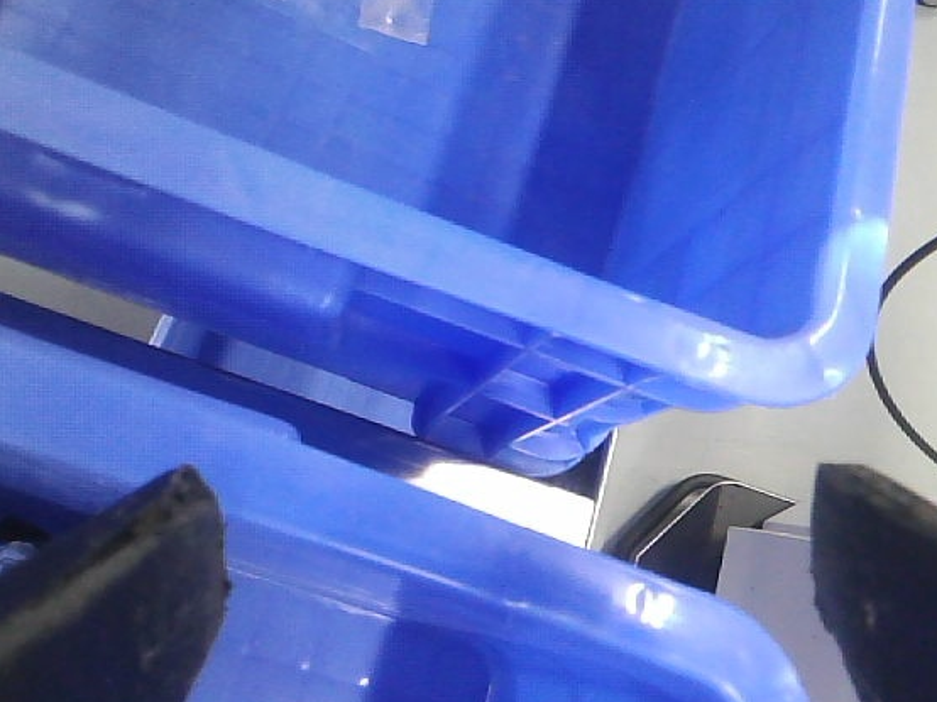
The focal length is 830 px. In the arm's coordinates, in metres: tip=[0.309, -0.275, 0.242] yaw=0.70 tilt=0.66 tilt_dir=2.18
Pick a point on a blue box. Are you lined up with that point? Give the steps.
Blue box: at (586, 210)
Going straight down, the gripper lands at: (492, 577)
Offset right in the image: about 0.051 m
Offset up in the image: about 0.157 m
Image right, in the arm's axes = (cos(yaw), sin(yaw)) = (cos(0.70), sin(0.70)) = (0.765, 0.644)
Image up, in the arm's axes = (-sin(yaw), cos(yaw)) = (-0.644, 0.765)
Move = offset right * image right + offset up * image up = 0.051 * (0.765, 0.644) + 0.157 * (-0.644, 0.765) = (-0.062, 0.153) m
Target = tip + move = (0.309, -0.275) + (-0.062, 0.153) = (0.247, -0.122) m
Length of the move = sqrt((-0.062)^2 + 0.153^2) = 0.165 m
Lined up (within 0.02 m)? 0.165 >= 0.02, so no
